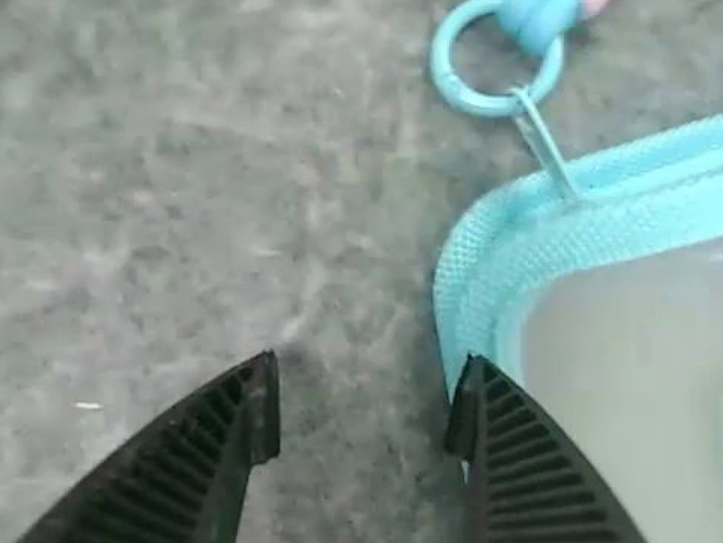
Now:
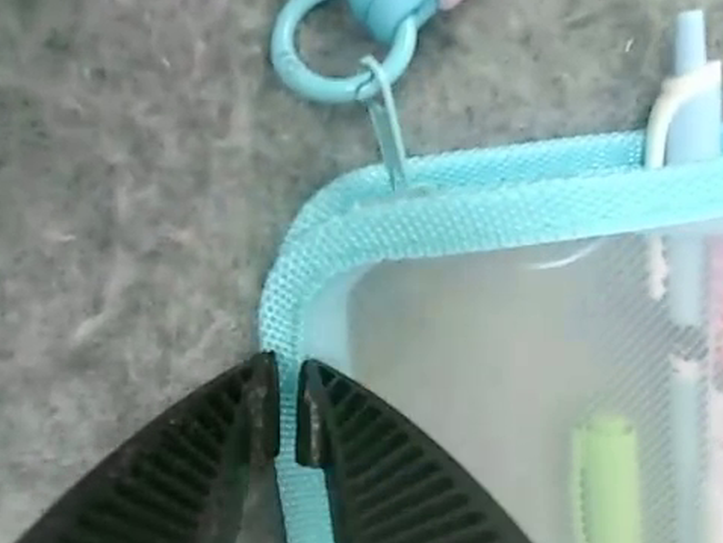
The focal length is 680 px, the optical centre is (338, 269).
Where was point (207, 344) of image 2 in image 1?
[390, 334]
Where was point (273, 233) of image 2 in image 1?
[439, 231]
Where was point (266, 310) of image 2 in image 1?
[439, 302]
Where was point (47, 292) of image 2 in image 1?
[256, 301]
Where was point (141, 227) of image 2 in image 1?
[329, 237]
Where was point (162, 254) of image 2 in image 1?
[346, 259]
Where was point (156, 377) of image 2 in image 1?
[347, 368]
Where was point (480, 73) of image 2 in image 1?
[615, 64]
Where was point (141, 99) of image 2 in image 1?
[322, 126]
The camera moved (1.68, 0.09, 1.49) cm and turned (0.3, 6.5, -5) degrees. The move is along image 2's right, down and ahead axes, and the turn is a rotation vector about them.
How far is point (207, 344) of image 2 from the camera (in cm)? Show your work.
In image 1: (390, 334)
Lens distortion: small
With the camera's turn undone = (390, 334) rotated by (-0.3, -6.5, 5) degrees = (307, 338)
Shift in x = 307 - 207 = 100 px
Pixels from centre = 307 - 338 = -31 px
Depth = (focal length * move right - pixels from centre * move ahead) / shift = (680 * 1.68 - (-31) * 1.49) / 100 = (1142.4 - (-46.19)) / 100 = 1188.59 / 100 = 11.9 cm
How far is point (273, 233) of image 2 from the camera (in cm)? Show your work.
In image 1: (439, 231)
Lens distortion: small
With the camera's turn undone = (439, 231) rotated by (-0.3, -6.5, 5) degrees = (364, 240)
Shift in x = 364 - 273 = 91 px
Pixels from centre = 364 - 338 = 26 px
Depth = (focal length * move right - pixels from centre * move ahead) / shift = (680 * 1.68 - 26 * 1.49) / 91 = (1142.4 - 38.74) / 91 = 1103.66 / 91 = 12.1 cm
